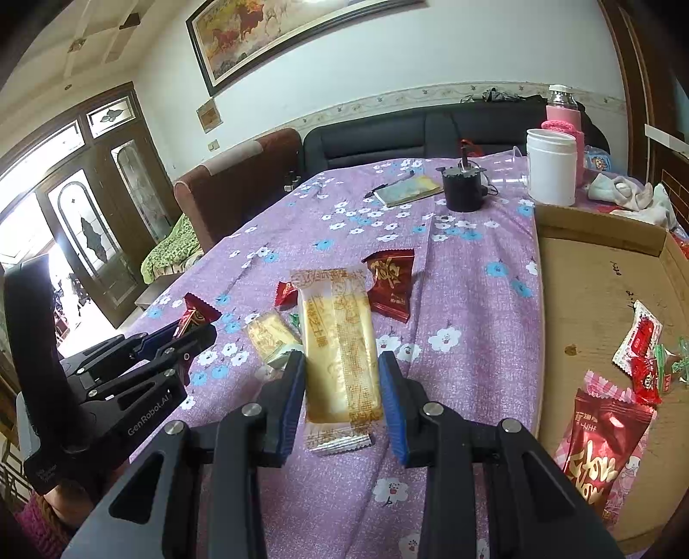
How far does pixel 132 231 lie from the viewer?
2.310 meters

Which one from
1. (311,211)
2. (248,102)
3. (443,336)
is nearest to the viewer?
(443,336)

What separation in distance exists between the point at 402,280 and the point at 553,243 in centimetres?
17.9

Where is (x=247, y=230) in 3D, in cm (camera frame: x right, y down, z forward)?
(-18.9, -11.8, 49.5)

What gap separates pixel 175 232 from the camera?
228.2 centimetres

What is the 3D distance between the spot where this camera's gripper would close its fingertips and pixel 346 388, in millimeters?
17

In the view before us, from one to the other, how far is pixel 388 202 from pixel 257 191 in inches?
50.71

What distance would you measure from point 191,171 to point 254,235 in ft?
3.516

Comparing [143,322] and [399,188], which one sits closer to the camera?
[143,322]

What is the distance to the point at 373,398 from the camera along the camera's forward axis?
0.112m

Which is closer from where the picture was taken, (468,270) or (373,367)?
(373,367)

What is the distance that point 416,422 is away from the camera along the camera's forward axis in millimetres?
72

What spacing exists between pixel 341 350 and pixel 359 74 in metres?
1.800

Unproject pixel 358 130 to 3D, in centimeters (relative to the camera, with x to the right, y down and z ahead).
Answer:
(9.7, -92.5, 134.5)

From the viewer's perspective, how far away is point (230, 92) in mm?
1631

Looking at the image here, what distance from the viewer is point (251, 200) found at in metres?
1.447

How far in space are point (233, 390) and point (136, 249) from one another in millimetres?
3222

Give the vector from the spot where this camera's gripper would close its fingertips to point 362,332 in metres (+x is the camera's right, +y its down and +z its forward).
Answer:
(0.009, -0.015, 0.001)

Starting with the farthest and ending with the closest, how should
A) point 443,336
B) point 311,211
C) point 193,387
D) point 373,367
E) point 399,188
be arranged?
point 311,211, point 399,188, point 193,387, point 443,336, point 373,367

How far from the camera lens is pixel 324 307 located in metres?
0.137

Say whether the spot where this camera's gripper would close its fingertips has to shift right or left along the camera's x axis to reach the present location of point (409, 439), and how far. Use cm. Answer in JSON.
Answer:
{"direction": "right", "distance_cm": 1.9}

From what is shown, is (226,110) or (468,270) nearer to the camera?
(468,270)

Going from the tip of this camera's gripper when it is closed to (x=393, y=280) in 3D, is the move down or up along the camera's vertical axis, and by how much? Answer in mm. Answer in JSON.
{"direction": "up", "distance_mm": 44}

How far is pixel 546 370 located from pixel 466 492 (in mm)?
145

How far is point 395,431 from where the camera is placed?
0.076 meters

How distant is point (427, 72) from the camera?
1093 mm

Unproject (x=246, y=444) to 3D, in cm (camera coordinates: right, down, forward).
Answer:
(-2.6, 4.3, 6.0)
